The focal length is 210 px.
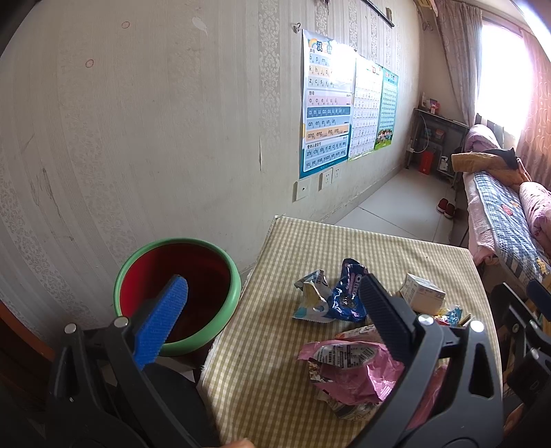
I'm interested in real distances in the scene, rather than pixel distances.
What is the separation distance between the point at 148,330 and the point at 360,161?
1313mm

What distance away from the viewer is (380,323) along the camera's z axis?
3.07 inches

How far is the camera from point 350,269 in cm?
33.9

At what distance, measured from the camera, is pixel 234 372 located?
0.753 feet

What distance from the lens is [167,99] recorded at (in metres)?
0.380

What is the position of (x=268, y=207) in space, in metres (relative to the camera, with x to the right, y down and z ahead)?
(-0.023, -0.034, 0.783)

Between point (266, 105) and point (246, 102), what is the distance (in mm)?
77

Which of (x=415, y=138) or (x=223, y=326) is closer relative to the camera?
(x=223, y=326)

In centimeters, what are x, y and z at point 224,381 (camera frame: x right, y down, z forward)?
(-6.6, 21.6, 21.0)

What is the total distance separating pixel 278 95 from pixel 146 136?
40.7 centimetres

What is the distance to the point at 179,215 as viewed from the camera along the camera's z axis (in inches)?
21.23

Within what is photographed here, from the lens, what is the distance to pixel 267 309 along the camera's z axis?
32.0 centimetres

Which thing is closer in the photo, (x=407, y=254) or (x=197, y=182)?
(x=407, y=254)

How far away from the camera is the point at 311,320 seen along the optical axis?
0.933ft

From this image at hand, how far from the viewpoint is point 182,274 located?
1.458ft

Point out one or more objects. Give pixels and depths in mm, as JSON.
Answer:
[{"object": "pink wrapper", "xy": [351, 372], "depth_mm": 181}]

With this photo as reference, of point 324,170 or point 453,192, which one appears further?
point 453,192

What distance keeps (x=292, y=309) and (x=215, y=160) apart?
0.424 metres
